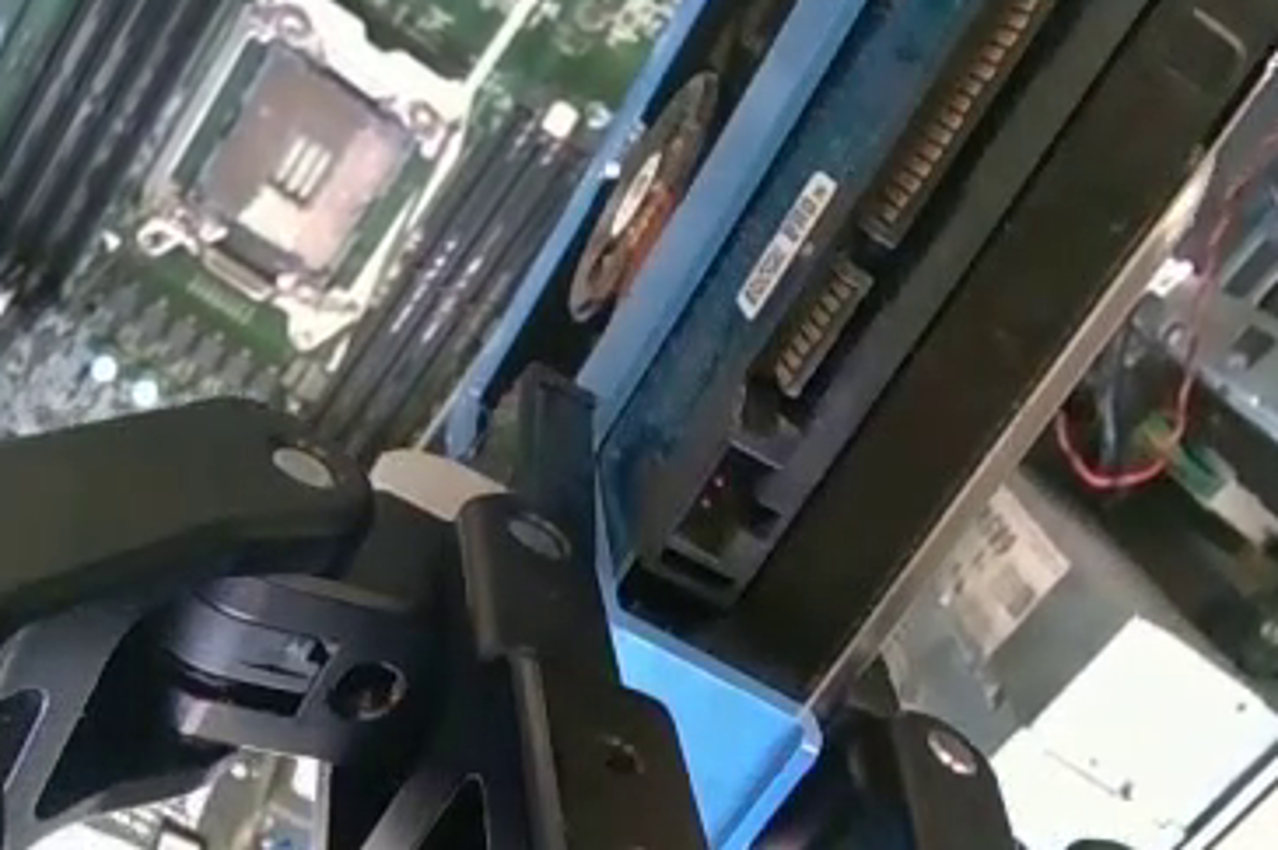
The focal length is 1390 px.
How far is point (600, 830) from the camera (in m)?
0.09
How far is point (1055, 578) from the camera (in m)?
0.41
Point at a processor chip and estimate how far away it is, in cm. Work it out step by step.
Pixel: (309, 155)
Opposite edges: (239, 250), (340, 82)
Size in the image = √((340 − 239)² + (250 − 82)²) = 196 px
Actual size ≈ 6.4 cm
Distance = focal length × actual size / size in the image = 1390 × 6.4 / 196 = 45.4 cm
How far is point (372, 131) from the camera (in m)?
0.45
